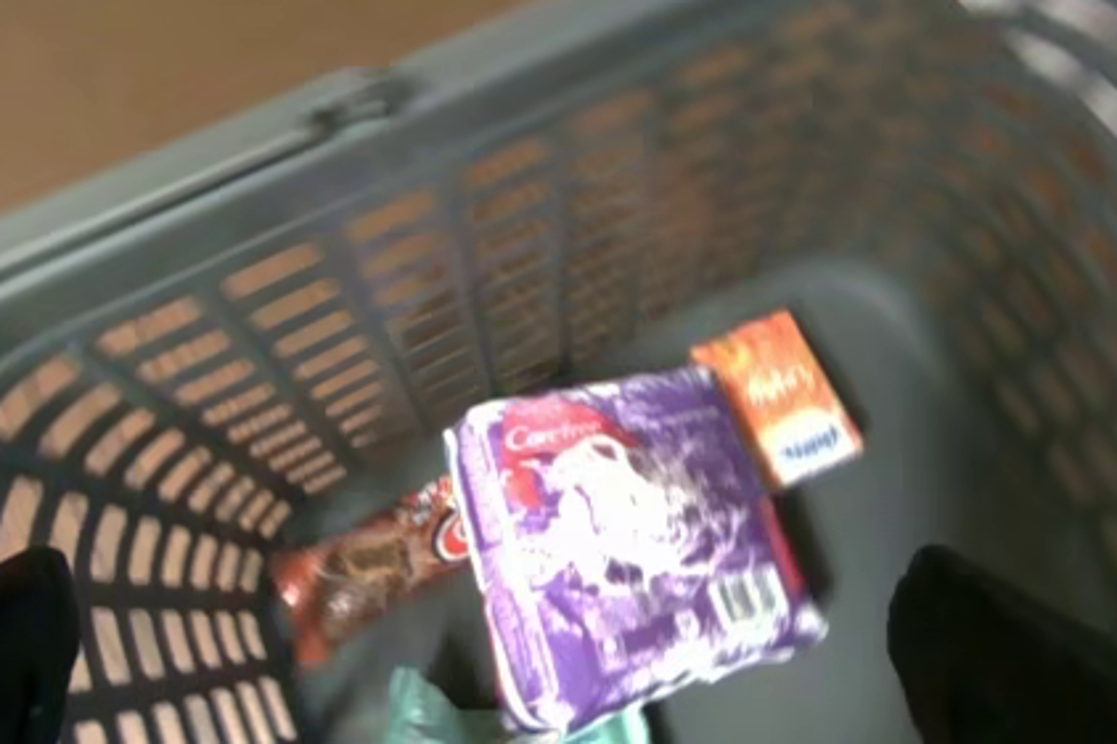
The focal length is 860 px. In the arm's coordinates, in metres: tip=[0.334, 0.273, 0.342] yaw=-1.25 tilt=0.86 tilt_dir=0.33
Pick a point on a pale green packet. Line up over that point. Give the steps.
Pale green packet: pixel (424, 716)
Where the gripper would land: (482, 641)
Error right in the image ≈ -0.023 m
Error up in the image ≈ -0.029 m
Image right, in the arm's axes = (cos(yaw), sin(yaw)) = (cos(-1.25), sin(-1.25)) = (0.315, -0.949)
Image up, in the arm's axes = (-sin(yaw), cos(yaw)) = (0.949, 0.315)
Move = error right × image right + error up × image up = -0.023 × (0.315, -0.949) + (-0.029) × (0.949, 0.315) = (-0.035, 0.013) m
New position = tip + move = (0.334, 0.273) + (-0.035, 0.013) = (0.299, 0.286) m
Length of the move = √((-0.035)² + 0.013²) = 0.037 m
Lined up already (within 0.02 m)? 0.037 ≥ 0.02, so no
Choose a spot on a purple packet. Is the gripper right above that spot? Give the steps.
Purple packet: pixel (647, 597)
Where the gripper would land: (482, 641)
Error right in the image ≈ 0.062 m
Error up in the image ≈ 0.015 m
Image right, in the arm's axes = (cos(yaw), sin(yaw)) = (cos(-1.25), sin(-1.25)) = (0.315, -0.949)
Image up, in the arm's axes = (-sin(yaw), cos(yaw)) = (0.949, 0.315)
Move = error right × image right + error up × image up = 0.062 × (0.315, -0.949) + 0.015 × (0.949, 0.315) = (0.034, -0.054) m
New position = tip + move = (0.334, 0.273) + (0.034, -0.054) = (0.368, 0.219) m
Length of the move = √(0.034² + (-0.054)²) = 0.064 m
Lined up (within 0.02 m)? 0.064 ≥ 0.02, so no
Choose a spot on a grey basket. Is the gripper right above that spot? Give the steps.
Grey basket: pixel (970, 154)
Where the gripper would land: (482, 641)
Error right in the image ≈ 0.199 m
Error up in the image ≈ 0.186 m
Image right, in the arm's axes = (cos(yaw), sin(yaw)) = (cos(-1.25), sin(-1.25)) = (0.315, -0.949)
Image up, in the arm's axes = (-sin(yaw), cos(yaw)) = (0.949, 0.315)
Move = error right × image right + error up × image up = 0.199 × (0.315, -0.949) + 0.186 × (0.949, 0.315) = (0.239, -0.130) m
New position = tip + move = (0.334, 0.273) + (0.239, -0.130) = (0.573, 0.143) m
Length of the move = √(0.239² + (-0.130)²) = 0.272 m
Lined up (within 0.02 m)? 0.272 ≥ 0.02, so no
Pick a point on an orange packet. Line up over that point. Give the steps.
Orange packet: pixel (800, 430)
Where the gripper would land: (482, 641)
Error right in the image ≈ 0.144 m
Error up in the image ≈ 0.090 m
Image right, in the arm's axes = (cos(yaw), sin(yaw)) = (cos(-1.25), sin(-1.25)) = (0.315, -0.949)
Image up, in the arm's axes = (-sin(yaw), cos(yaw)) = (0.949, 0.315)
Move = error right × image right + error up × image up = 0.144 × (0.315, -0.949) + 0.090 × (0.949, 0.315) = (0.131, -0.108) m
New position = tip + move = (0.334, 0.273) + (0.131, -0.108) = (0.465, 0.165) m
Length of the move = √(0.131² + (-0.108)²) = 0.170 m
Lined up already (within 0.02 m)? 0.170 ≥ 0.02, so no
